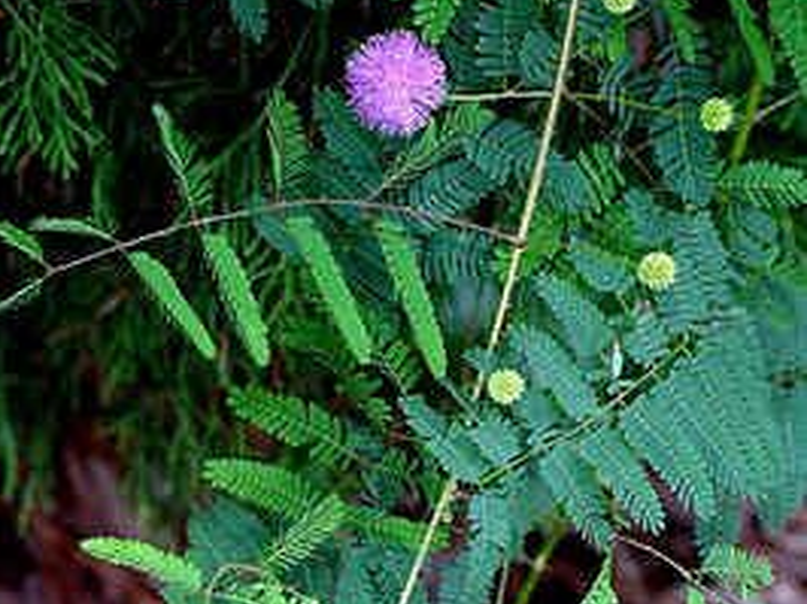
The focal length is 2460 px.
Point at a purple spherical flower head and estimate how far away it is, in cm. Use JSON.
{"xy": [395, 83], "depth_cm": 49.0}
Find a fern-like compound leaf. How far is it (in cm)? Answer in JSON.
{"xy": [414, 295], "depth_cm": 48.4}
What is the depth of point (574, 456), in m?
0.49
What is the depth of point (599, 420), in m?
0.49
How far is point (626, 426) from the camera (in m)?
0.49
